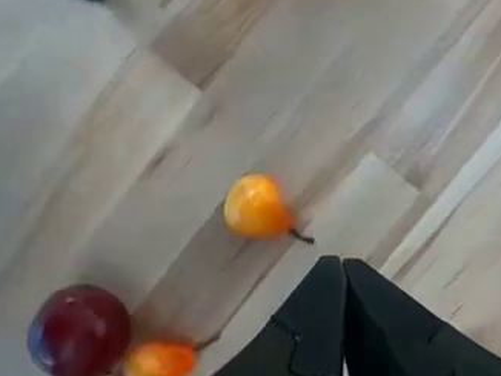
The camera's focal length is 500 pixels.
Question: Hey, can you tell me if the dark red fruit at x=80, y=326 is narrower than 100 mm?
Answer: yes

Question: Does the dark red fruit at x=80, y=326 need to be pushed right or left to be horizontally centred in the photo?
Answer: right

